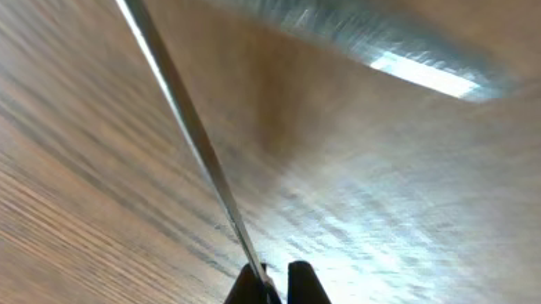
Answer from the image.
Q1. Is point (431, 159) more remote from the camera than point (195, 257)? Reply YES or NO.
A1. NO

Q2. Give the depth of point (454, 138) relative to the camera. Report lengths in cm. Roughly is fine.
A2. 10

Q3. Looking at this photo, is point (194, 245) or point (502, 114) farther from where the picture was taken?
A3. point (194, 245)

